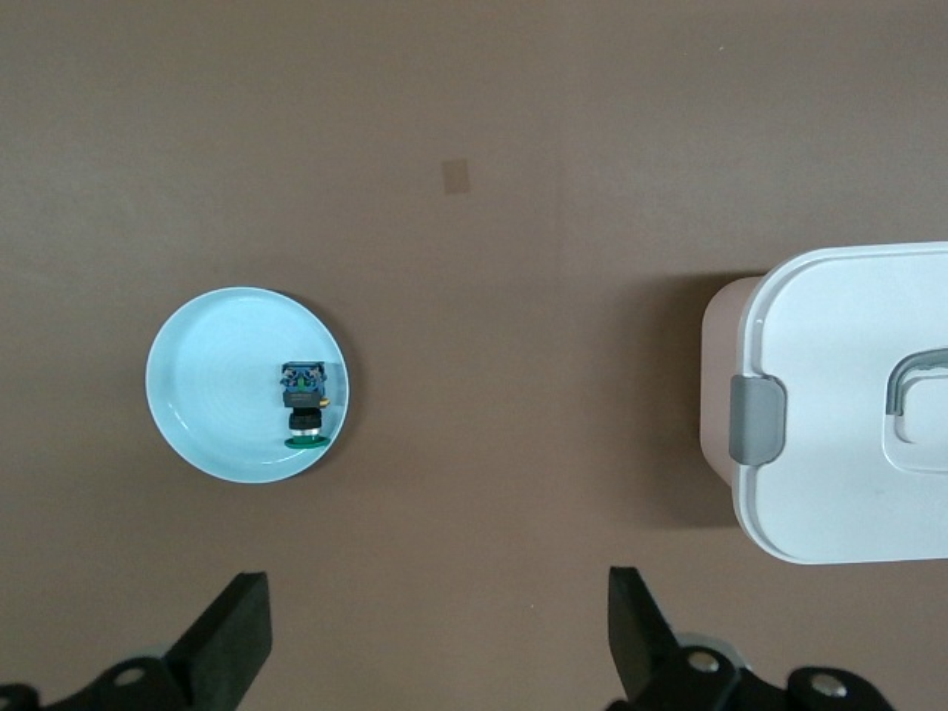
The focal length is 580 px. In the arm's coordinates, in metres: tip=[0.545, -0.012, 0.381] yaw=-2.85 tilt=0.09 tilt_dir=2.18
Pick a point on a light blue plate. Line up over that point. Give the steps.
Light blue plate: at (218, 354)
Going straight down, the gripper lands at: (456, 357)
Gap right in the picture ~ -0.222 m
Gap up in the picture ~ 0.009 m
Picture right, in the arm's axes = (cos(yaw), sin(yaw)) = (cos(-2.85), sin(-2.85)) = (-0.958, -0.287)
Picture up, in the arm's axes = (-sin(yaw), cos(yaw)) = (0.287, -0.958)
Move = gap right * picture right + gap up * picture up = -0.222 * (-0.958, -0.287) + 0.009 * (0.287, -0.958) = (0.215, 0.055) m
Goal = tip + move = (0.545, -0.012) + (0.215, 0.055) = (0.760, 0.043) m
Distance to move = sqrt(0.215**2 + 0.055**2) = 0.222 m
Lined up before moving (within 0.02 m)? 0.222 >= 0.02, so no
